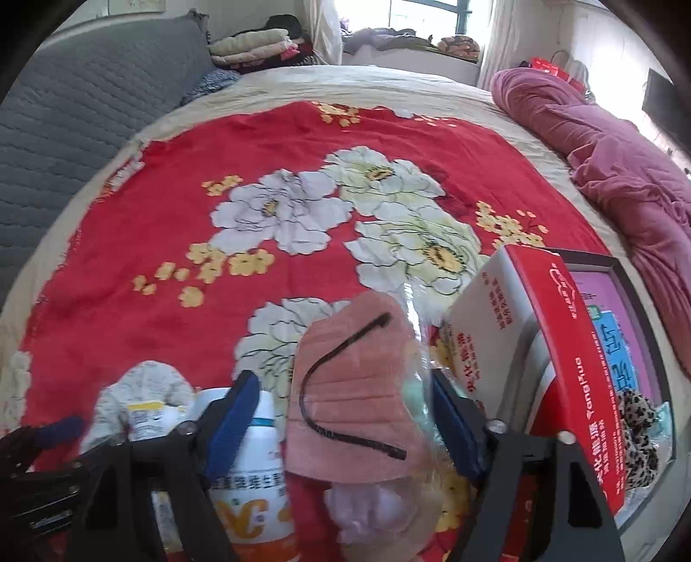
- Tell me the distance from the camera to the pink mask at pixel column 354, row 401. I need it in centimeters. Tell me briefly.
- Around 11.9 centimeters.
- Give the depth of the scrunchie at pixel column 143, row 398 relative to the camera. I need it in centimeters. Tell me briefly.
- Looks like 13.7 centimeters.
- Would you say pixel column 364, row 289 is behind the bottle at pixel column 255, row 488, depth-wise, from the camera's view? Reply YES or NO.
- YES.
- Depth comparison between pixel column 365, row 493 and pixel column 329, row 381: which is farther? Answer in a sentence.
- Pixel column 329, row 381 is the farther one.
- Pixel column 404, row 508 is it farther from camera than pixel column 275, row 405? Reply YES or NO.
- NO.
